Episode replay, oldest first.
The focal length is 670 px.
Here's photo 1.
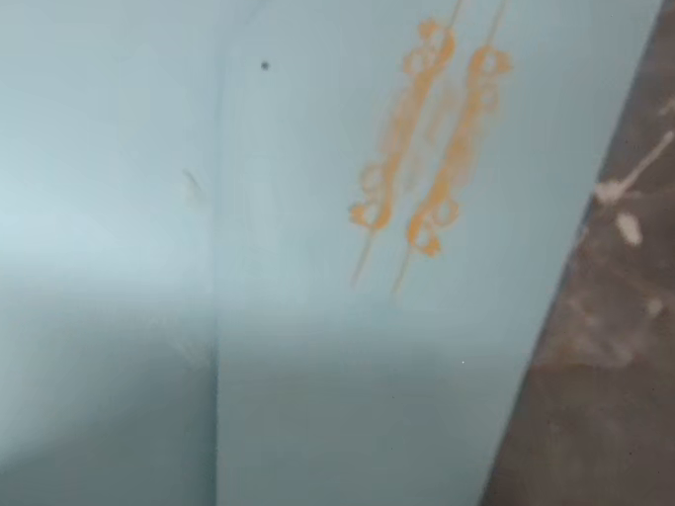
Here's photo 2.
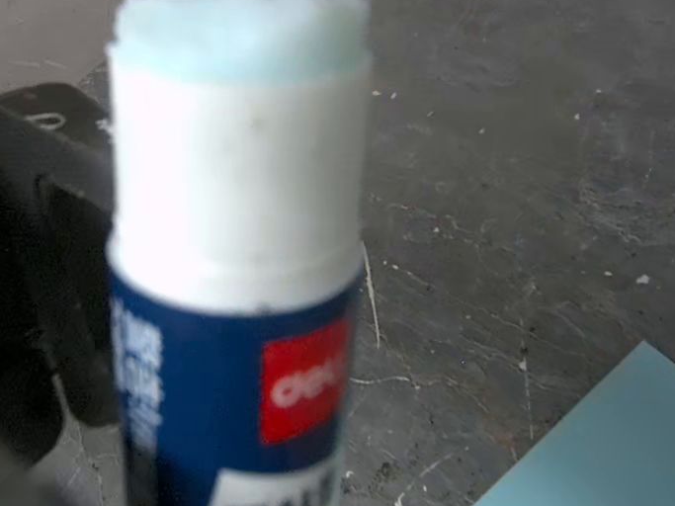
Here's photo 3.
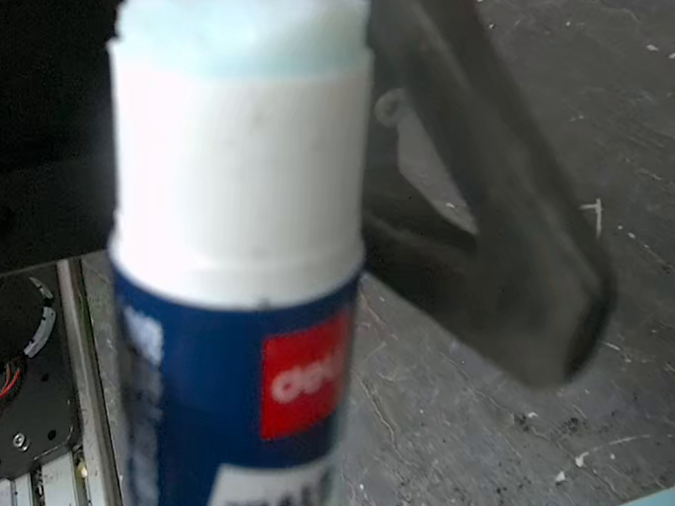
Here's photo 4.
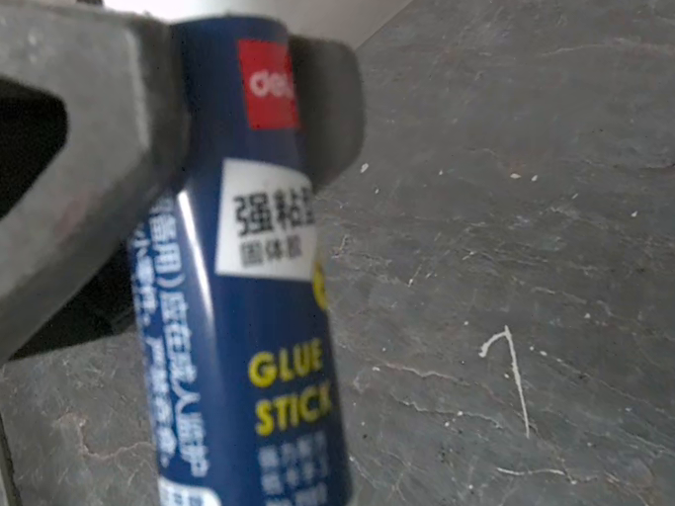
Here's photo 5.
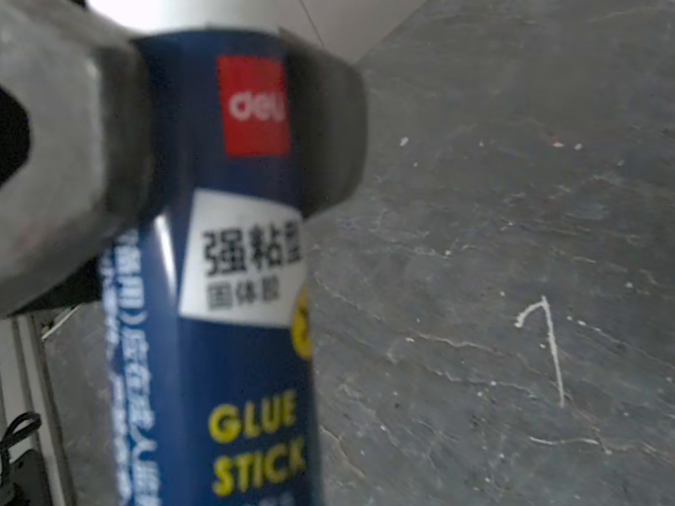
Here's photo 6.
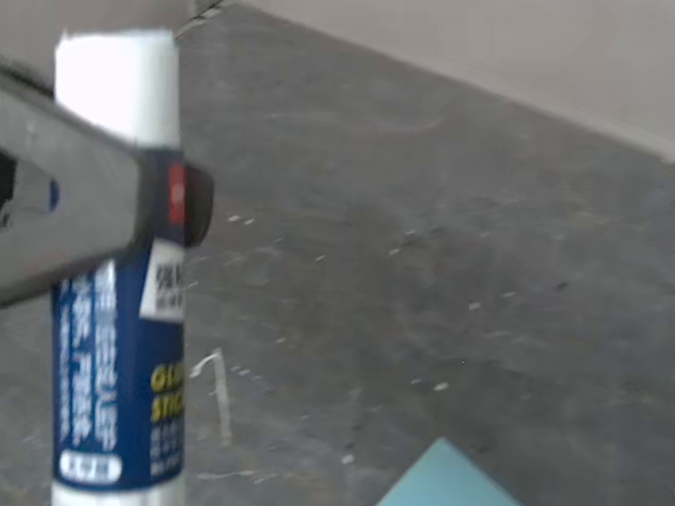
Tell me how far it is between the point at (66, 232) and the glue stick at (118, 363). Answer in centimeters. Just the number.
2.4
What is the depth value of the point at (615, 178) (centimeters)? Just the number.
59.3
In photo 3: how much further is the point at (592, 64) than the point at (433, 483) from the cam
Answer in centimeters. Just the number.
11.7
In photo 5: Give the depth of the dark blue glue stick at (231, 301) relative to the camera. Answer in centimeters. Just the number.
6.8
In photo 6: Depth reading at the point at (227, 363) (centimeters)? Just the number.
47.3
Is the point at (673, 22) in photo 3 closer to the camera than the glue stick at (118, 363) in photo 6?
nope
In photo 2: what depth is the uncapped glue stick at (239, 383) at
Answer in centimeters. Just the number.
5.7
